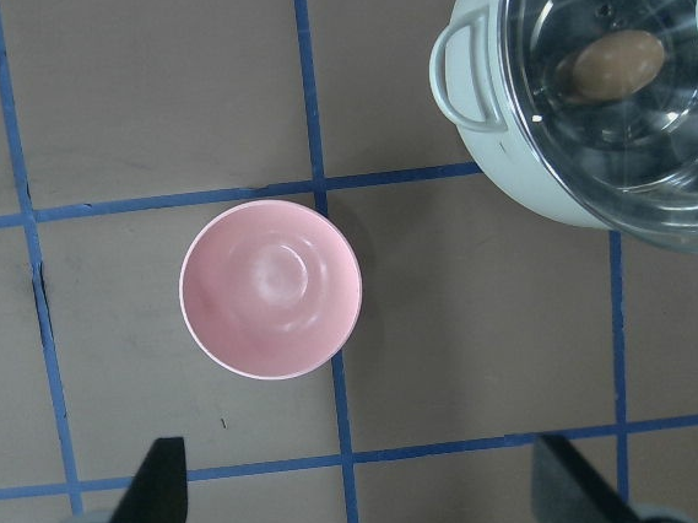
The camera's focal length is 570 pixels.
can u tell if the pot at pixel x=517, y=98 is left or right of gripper right
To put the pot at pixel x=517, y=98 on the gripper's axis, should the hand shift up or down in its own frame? up
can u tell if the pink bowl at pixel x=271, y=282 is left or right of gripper left
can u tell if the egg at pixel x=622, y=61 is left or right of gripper right
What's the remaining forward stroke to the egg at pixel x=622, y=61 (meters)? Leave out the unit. 0.233
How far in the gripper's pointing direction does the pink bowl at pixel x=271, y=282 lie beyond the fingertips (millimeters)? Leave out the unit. 301
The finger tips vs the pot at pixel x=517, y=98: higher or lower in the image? lower
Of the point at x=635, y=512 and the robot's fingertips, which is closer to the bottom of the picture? the point at x=635, y=512
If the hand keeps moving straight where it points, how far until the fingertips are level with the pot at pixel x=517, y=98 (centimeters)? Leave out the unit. 17.4
